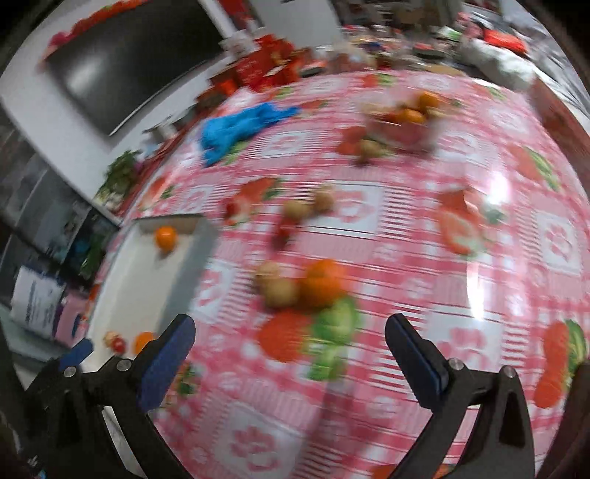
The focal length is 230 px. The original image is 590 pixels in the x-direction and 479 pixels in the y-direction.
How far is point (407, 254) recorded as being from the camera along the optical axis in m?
0.17

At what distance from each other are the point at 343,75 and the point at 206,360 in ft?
2.00

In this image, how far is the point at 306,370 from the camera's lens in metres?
0.16

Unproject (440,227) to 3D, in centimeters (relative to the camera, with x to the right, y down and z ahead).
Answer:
(13.7, -2.2, 17.1)

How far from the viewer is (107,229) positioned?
1.20 m

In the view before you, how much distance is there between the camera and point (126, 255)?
33.0 centimetres

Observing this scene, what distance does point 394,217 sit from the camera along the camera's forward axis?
0.20 meters

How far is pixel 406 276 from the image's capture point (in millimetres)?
165

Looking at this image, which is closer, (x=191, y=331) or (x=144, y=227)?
(x=191, y=331)

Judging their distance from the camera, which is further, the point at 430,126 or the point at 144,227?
the point at 144,227

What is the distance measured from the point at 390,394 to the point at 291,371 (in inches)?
3.10

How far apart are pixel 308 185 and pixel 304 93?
1.092ft

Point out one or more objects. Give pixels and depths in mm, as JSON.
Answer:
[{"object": "loose orange", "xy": [323, 282], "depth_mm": 161}, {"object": "tabletop", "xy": [406, 258], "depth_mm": 173}]

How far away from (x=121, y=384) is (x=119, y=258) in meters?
0.36

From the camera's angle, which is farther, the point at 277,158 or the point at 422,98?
the point at 277,158

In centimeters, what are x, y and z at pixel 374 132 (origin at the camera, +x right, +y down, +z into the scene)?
(10.5, -14.6, 23.7)

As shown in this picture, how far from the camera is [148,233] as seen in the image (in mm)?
351

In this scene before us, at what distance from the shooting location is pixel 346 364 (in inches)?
5.87
